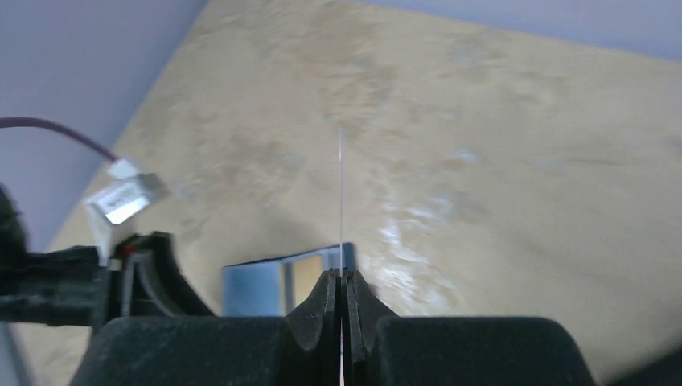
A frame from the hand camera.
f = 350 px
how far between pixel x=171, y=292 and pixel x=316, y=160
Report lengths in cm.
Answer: The Euclidean distance from pixel x=171, y=292 to pixel x=316, y=160 measures 20.3 cm.
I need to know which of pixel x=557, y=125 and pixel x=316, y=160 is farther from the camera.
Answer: In terms of distance to the camera, between pixel x=557, y=125 and pixel x=316, y=160 the larger belongs to pixel x=316, y=160.
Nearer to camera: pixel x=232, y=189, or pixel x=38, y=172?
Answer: Of pixel x=38, y=172 and pixel x=232, y=189, the one nearer the lens is pixel x=232, y=189.
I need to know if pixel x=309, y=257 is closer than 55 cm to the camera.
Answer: yes
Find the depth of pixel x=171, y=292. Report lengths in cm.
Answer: The range from the camera to pixel x=171, y=292 is 30.7 cm.
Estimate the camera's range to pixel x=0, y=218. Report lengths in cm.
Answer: Pixel x=0, y=218 sits 23.2 cm from the camera.
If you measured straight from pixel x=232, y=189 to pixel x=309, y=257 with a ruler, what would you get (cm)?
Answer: The 3D distance between pixel x=232, y=189 and pixel x=309, y=257 comes to 16.8 cm.
